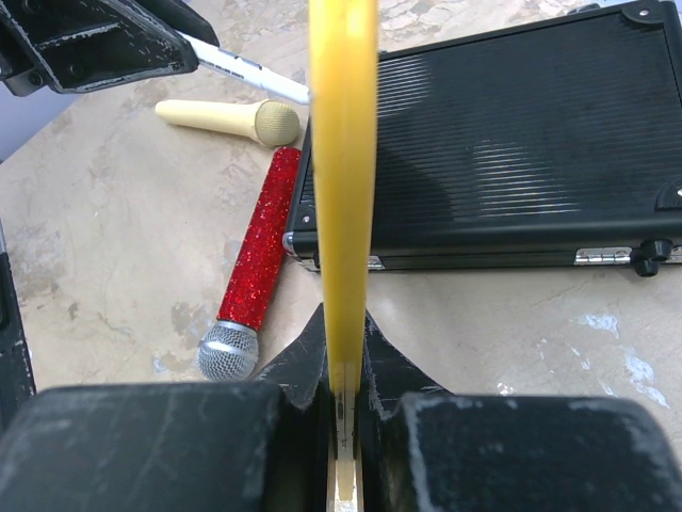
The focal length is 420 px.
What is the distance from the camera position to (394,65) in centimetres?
37.4

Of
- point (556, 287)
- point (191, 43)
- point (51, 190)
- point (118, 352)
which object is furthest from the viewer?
point (51, 190)

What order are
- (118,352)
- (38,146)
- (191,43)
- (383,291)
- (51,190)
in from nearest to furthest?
(191,43), (383,291), (118,352), (51,190), (38,146)

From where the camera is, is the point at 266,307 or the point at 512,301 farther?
the point at 266,307

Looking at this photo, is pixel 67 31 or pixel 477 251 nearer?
pixel 67 31

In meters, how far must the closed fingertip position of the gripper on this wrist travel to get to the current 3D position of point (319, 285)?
0.234

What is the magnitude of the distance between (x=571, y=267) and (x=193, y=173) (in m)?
0.422

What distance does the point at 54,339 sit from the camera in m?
0.474

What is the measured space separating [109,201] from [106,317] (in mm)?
172

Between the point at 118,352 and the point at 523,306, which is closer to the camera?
the point at 523,306

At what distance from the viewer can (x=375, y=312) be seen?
0.349 meters

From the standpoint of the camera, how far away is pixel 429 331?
1.069 ft

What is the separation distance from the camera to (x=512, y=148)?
298 millimetres

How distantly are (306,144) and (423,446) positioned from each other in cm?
37.2

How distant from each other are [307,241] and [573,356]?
207 millimetres

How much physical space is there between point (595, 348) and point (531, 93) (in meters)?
0.190

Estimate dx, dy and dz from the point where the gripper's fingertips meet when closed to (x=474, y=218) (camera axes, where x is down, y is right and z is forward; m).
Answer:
(-0.048, 0.087, 0.137)

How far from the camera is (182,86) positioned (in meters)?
0.597

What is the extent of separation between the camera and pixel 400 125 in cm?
34.3

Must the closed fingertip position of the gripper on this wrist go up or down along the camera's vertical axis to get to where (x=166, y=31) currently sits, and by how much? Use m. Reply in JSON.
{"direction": "up", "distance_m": 0.119}

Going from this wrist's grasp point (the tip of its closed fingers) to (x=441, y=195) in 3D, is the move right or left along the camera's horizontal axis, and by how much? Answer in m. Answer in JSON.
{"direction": "right", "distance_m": 0.068}

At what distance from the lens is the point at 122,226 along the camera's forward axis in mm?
514

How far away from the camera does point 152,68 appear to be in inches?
7.67

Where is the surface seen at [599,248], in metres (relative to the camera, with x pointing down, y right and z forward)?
(-0.009, 0.160, 0.267)

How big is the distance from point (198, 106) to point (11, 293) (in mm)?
344

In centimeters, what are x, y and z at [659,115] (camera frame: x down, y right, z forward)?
(-9.6, 20.2, 27.0)

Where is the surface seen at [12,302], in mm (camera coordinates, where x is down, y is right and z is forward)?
(50, -429, 527)
